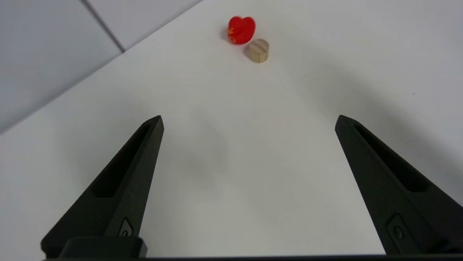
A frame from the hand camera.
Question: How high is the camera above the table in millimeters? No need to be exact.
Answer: 320 mm

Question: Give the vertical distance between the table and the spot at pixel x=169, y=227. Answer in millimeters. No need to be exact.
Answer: 0 mm

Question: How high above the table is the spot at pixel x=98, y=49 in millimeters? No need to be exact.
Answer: 32 mm

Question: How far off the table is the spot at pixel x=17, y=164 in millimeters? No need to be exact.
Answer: 0 mm

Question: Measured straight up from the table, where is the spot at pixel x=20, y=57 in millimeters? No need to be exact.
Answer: 85 mm

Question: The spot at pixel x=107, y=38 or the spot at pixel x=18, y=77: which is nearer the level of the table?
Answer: the spot at pixel x=107, y=38

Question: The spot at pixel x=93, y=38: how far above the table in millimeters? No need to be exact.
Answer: 54 mm

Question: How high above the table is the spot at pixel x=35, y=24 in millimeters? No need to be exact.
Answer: 112 mm

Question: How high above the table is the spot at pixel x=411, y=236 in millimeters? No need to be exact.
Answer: 235 mm

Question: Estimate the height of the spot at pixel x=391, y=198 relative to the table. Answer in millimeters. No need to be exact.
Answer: 230 mm

